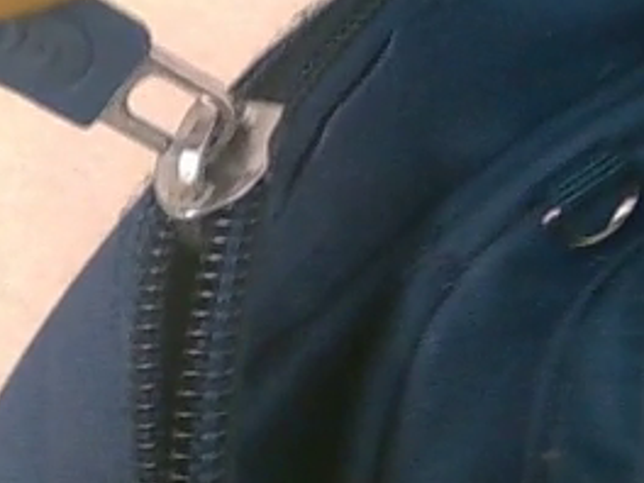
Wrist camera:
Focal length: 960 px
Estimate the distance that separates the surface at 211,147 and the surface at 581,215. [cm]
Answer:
Approx. 6.9 centimetres.
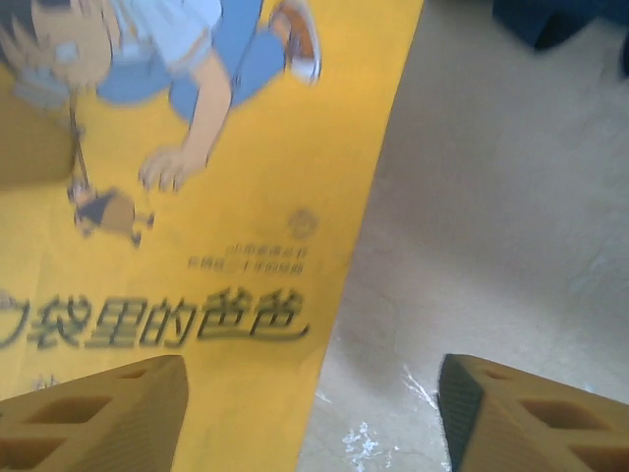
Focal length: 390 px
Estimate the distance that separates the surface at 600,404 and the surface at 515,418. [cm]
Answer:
Approx. 1.8 centimetres.
